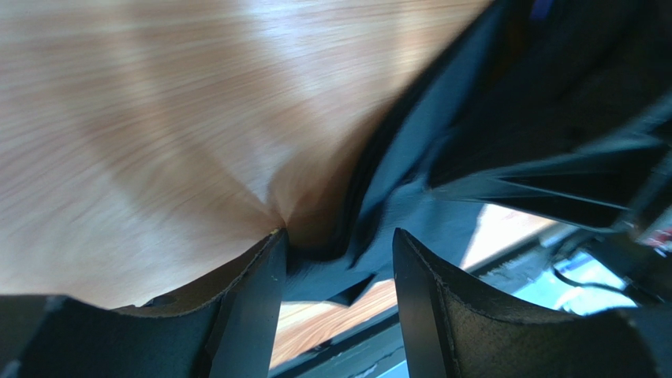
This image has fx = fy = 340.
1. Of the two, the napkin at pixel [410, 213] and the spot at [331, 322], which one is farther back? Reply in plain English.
My answer is the spot at [331, 322].
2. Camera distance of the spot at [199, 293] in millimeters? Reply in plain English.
The camera is 77 mm from the spot at [199, 293].
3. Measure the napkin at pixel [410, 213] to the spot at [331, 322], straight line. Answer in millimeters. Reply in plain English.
It comes to 113 mm.
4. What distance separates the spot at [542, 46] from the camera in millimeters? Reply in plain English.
Maybe 126 mm.
